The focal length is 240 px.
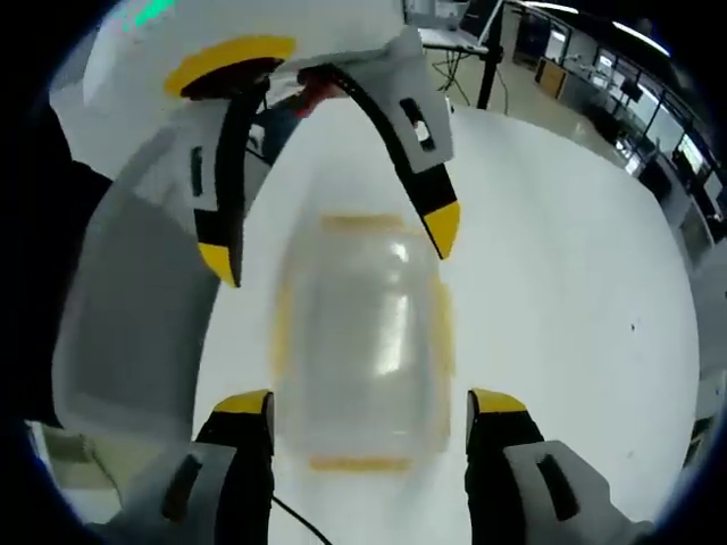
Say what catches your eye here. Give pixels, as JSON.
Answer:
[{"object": "clear food container", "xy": [361, 346]}]

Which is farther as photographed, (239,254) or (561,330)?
(561,330)

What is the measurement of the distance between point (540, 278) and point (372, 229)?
211 millimetres

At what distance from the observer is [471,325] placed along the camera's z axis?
8.60 inches

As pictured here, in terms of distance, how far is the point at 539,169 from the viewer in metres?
0.318

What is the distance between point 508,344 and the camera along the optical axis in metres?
0.207

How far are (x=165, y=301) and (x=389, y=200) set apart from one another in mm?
302

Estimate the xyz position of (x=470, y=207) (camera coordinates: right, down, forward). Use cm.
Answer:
(13.3, -9.4, 28.0)

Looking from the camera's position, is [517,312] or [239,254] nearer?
[239,254]

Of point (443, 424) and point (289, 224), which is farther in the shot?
point (289, 224)

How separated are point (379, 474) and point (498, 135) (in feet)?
1.827

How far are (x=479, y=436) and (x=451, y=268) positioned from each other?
0.643ft

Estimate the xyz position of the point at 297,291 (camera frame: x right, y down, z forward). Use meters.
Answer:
(-0.073, 0.012, 0.244)

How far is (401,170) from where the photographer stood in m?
0.100

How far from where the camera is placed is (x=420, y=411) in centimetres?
18.9

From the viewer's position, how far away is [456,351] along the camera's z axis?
21.0 centimetres

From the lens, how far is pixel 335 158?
0.331 metres

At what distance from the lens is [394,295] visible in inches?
9.30
